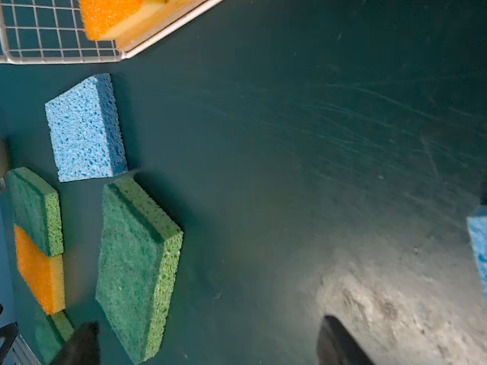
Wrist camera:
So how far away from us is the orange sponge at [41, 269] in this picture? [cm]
44.6
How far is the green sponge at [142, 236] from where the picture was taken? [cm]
24.9
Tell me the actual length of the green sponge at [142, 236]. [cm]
12.3
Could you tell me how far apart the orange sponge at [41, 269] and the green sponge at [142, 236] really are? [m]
0.261
